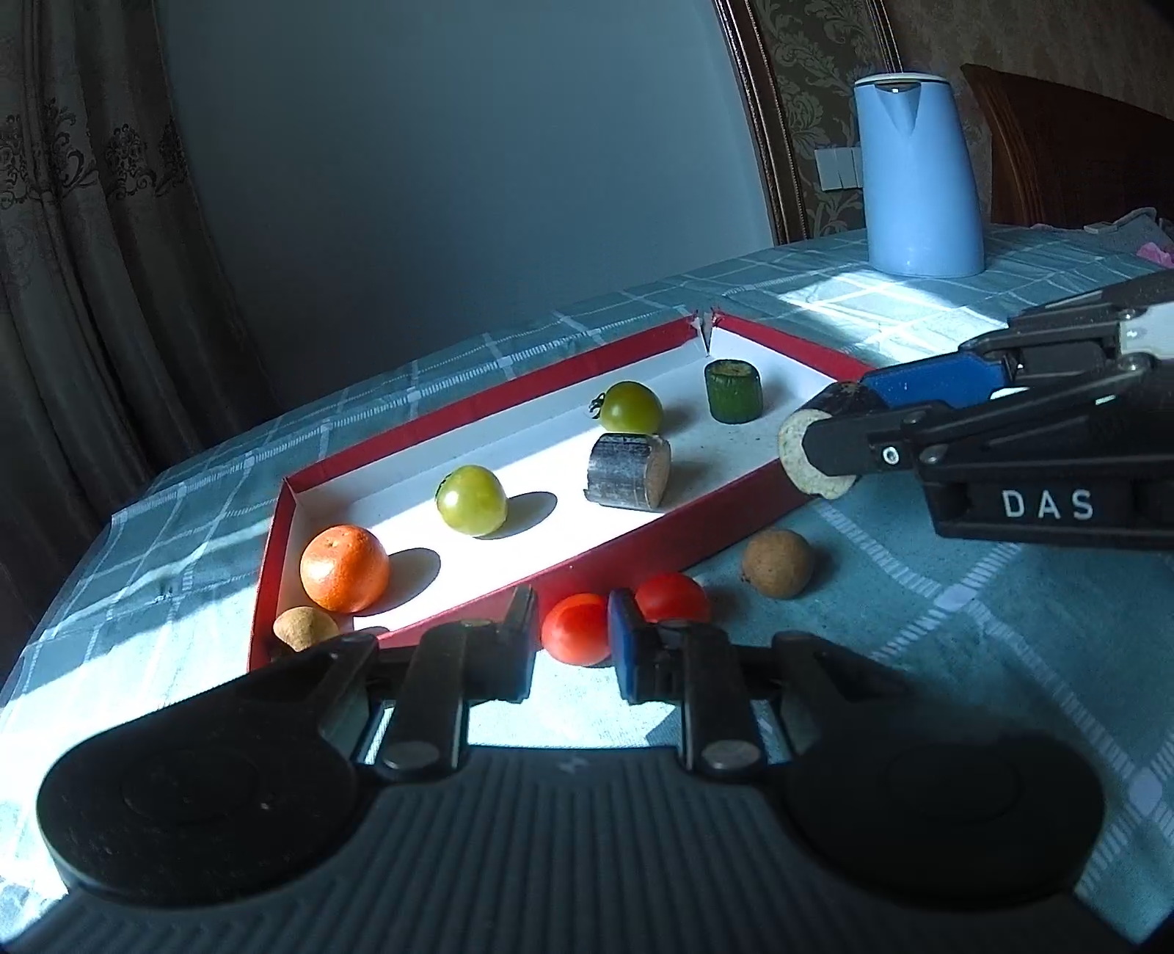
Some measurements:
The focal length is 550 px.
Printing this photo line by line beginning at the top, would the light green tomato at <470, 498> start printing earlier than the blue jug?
No.
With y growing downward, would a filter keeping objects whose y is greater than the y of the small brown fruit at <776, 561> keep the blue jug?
No.
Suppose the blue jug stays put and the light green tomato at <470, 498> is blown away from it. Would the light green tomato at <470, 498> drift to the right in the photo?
No.
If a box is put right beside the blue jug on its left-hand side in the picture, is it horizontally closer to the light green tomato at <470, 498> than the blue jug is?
Yes.
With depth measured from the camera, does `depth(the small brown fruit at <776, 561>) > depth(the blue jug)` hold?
No.
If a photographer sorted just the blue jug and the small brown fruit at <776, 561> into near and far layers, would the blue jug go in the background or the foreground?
The background.
